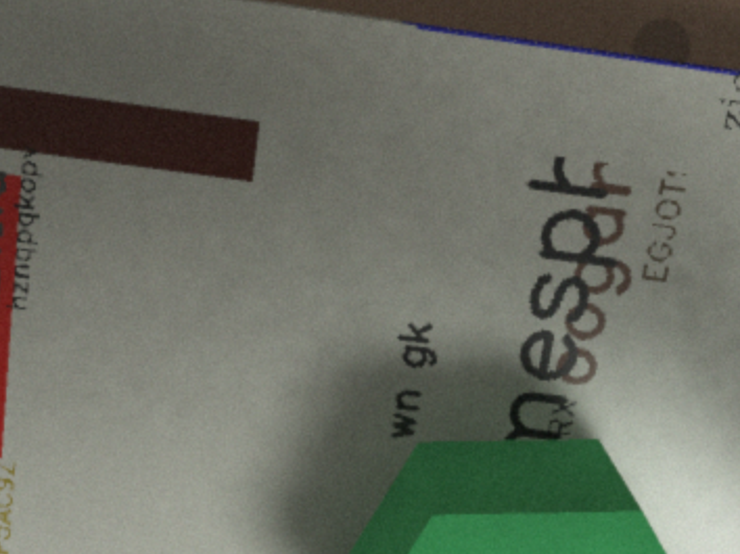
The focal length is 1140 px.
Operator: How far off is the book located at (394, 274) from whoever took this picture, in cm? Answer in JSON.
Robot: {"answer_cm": 13.4}
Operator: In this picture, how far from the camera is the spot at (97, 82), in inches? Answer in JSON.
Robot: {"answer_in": 5.0}
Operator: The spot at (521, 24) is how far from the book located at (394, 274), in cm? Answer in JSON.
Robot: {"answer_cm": 4.3}
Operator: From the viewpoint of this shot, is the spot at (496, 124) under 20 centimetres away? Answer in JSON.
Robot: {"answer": true}
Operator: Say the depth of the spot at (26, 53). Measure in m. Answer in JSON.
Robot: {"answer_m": 0.126}
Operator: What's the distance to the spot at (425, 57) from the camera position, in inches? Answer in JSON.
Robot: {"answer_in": 5.0}
